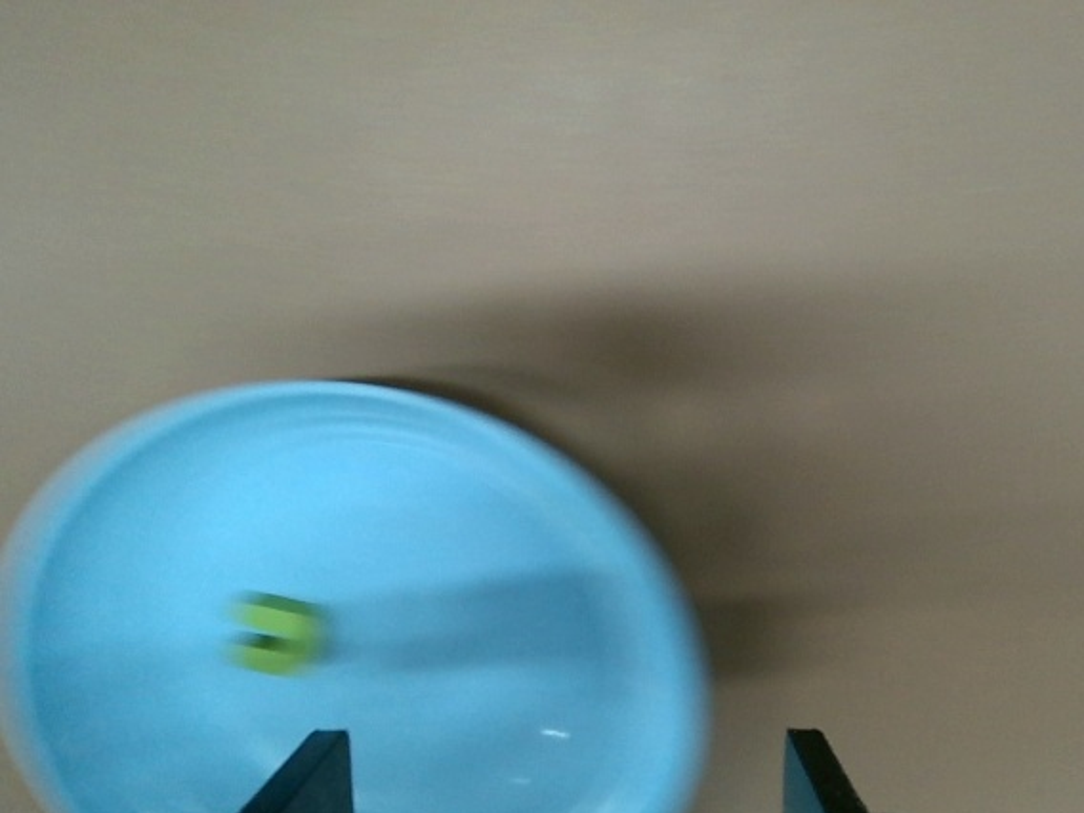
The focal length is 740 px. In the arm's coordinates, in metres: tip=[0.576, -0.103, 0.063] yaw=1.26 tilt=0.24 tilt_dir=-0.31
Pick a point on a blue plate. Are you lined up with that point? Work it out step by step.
Blue plate: pixel (497, 554)
Spot straight below the gripper: (581, 610)
Gap right in the picture ≈ -0.024 m
Gap up in the picture ≈ 0.017 m
Picture right, in the arm's axes = (cos(yaw), sin(yaw)) = (cos(1.26), sin(1.26)) = (0.306, 0.952)
Picture up, in the arm's axes = (-sin(yaw), cos(yaw)) = (-0.952, 0.306)
Move = gap right × picture right + gap up × picture up = -0.024 × (0.306, 0.952) + 0.017 × (-0.952, 0.306) = (-0.024, -0.018) m
New position = tip + move = (0.576, -0.103) + (-0.024, -0.018) = (0.552, -0.121) m
Distance to move = √((-0.024)² + (-0.018)²) = 0.030 m
Lined up (within 0.02 m)? 0.030 ≥ 0.02, so no
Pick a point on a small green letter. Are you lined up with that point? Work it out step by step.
Small green letter: pixel (279, 634)
Spot straight below the gripper: (581, 610)
Gap right in the picture ≈ -0.094 m
Gap up in the picture ≈ -0.009 m
Picture right, in the arm's axes = (cos(yaw), sin(yaw)) = (cos(1.26), sin(1.26)) = (0.306, 0.952)
Picture up, in the arm's axes = (-sin(yaw), cos(yaw)) = (-0.952, 0.306)
Move = gap right × picture right + gap up × picture up = -0.094 × (0.306, 0.952) + (-0.009) × (-0.952, 0.306) = (-0.020, -0.092) m
New position = tip + move = (0.576, -0.103) + (-0.020, -0.092) = (0.556, -0.195) m
Distance to move = √((-0.020)² + (-0.092)²) = 0.094 m
Lined up (within 0.02 m)? 0.094 ≥ 0.02, so no
